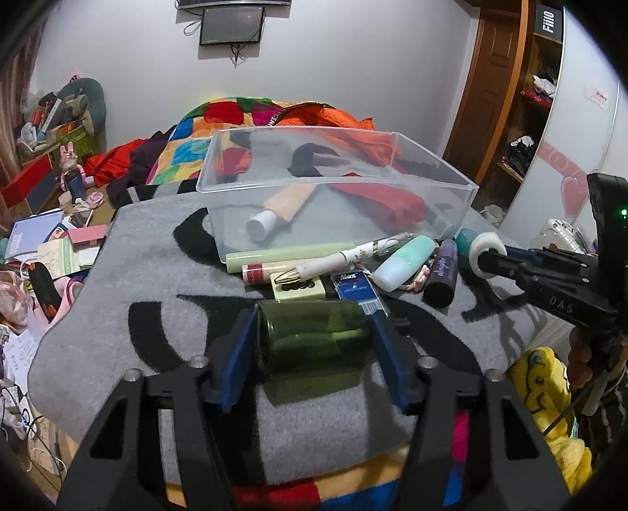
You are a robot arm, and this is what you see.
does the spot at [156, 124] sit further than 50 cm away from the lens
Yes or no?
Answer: yes
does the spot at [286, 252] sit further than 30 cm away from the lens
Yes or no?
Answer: no
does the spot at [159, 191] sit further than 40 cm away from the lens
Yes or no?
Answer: no
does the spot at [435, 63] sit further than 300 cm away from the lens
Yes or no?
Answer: no
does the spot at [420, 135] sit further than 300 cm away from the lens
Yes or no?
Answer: no
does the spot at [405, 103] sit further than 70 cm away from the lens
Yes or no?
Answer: yes
